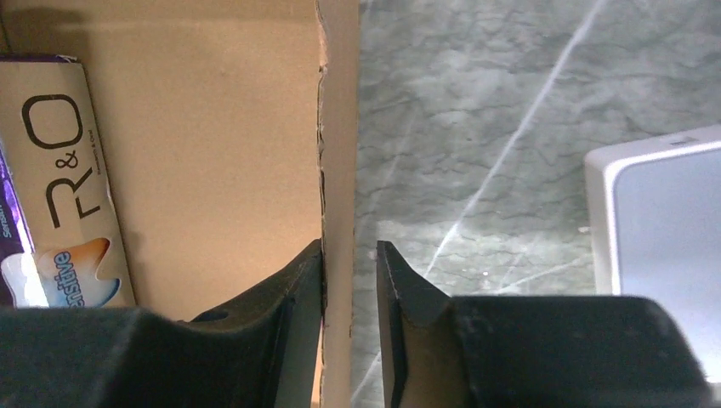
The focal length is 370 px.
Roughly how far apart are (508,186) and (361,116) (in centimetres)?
7.3

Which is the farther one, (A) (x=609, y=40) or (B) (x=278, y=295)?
(A) (x=609, y=40)

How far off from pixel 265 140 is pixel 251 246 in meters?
0.06

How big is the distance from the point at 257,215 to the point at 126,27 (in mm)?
103

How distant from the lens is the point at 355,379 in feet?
0.72

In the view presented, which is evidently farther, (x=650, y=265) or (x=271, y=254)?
(x=271, y=254)

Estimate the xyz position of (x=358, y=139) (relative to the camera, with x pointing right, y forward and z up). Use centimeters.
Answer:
(-0.4, 17.2, 2.9)

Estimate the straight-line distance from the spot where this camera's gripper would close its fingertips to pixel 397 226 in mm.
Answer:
40

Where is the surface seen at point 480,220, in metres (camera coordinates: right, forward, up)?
(0.053, 0.173, -0.009)

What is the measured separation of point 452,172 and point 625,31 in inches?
3.29

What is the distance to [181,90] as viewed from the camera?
0.17 meters

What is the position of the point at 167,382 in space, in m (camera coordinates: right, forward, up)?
(-0.020, 0.037, -0.018)

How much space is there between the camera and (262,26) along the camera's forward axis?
6.20 inches

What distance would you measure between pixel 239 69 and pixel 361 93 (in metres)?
0.06

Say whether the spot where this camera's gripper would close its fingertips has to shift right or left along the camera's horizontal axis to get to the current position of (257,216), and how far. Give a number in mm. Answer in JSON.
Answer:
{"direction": "left", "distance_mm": 49}

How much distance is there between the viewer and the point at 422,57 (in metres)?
0.15

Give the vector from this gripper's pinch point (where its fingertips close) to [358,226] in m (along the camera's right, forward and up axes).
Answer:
(0.001, 0.038, 0.006)

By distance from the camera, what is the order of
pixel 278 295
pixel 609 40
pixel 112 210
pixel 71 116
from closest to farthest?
pixel 278 295, pixel 609 40, pixel 71 116, pixel 112 210

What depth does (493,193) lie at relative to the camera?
168 millimetres

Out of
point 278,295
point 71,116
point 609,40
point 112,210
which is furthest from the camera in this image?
point 112,210

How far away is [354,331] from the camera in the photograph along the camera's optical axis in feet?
0.69

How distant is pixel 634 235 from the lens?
0.460 ft

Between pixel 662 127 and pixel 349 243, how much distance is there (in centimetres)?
13.9

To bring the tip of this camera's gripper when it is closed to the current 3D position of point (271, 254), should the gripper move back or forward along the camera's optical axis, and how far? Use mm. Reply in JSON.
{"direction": "forward", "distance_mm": 38}

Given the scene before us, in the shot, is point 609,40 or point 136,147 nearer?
point 609,40

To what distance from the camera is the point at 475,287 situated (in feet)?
0.61

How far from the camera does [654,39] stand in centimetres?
13.7
